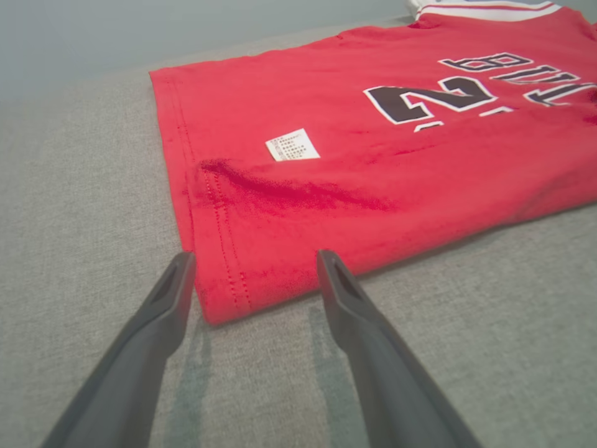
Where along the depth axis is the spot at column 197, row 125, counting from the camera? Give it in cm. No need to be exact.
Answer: about 20 centimeters
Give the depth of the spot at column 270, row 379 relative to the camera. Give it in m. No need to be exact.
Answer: about 0.12 meters
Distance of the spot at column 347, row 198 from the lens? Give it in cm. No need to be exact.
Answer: about 15 centimeters
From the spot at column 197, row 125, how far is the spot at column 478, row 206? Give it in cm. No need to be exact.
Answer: about 17 centimeters
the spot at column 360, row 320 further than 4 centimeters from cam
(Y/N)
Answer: Y
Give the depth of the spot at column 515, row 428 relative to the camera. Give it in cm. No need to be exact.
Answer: about 12 centimeters
